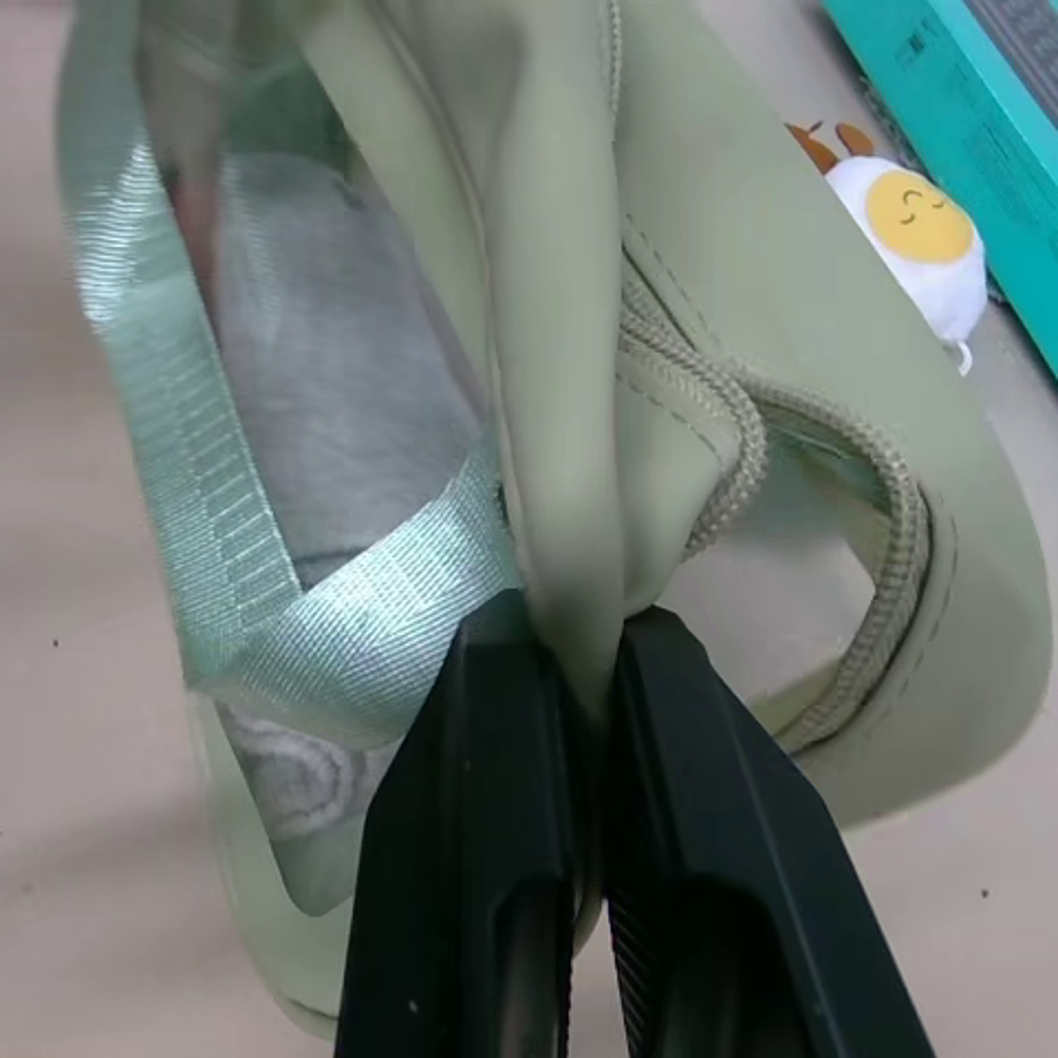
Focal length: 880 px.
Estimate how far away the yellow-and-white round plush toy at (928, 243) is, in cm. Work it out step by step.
Actual span ≈ 8.1 cm
Endpoints: (868, 158), (979, 314)
Span in pixels = sqrt((979 - 868)^2 + (314 - 158)^2) = 191 px
Depth = focal length * actual span / span in pixels = 880 * 8.1 / 191 = 37.3 cm
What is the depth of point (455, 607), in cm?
10.0
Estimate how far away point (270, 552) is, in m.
0.128
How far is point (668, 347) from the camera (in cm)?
9.2
